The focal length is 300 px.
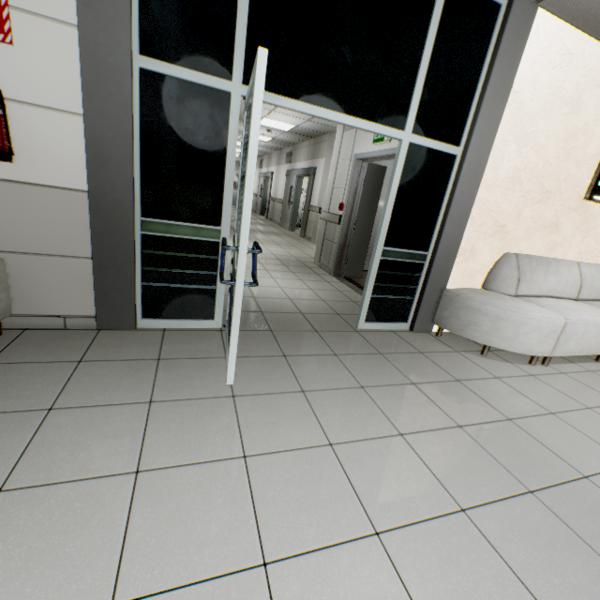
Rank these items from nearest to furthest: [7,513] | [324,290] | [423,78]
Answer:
[7,513] < [423,78] < [324,290]

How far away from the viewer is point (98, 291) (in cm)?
246

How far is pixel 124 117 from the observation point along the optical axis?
6.94ft

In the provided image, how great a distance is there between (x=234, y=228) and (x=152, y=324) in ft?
3.77

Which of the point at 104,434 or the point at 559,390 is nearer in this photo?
the point at 104,434

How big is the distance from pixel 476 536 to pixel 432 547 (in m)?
0.25

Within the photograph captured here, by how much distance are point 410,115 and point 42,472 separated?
3.60 meters

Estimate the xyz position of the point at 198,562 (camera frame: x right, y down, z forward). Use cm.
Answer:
(-37, 97, 110)

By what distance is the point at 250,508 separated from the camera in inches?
52.1

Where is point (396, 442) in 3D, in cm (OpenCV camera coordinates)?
(59, 88, 185)

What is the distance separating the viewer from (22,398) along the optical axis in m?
1.70

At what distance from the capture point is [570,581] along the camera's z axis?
1.25m

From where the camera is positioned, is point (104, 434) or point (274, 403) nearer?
point (104, 434)

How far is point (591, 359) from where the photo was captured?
12.4ft

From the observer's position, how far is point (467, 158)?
3.05m

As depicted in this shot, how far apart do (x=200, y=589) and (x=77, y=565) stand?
43cm

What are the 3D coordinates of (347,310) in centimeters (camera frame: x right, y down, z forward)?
(64, 15, 404)

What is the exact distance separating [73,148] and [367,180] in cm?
441

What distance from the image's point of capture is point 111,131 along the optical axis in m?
2.12

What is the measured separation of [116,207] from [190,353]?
126 cm

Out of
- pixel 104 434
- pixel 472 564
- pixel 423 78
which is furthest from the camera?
pixel 423 78

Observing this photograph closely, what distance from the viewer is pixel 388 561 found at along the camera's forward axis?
121 centimetres

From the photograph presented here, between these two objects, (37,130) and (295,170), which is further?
(295,170)
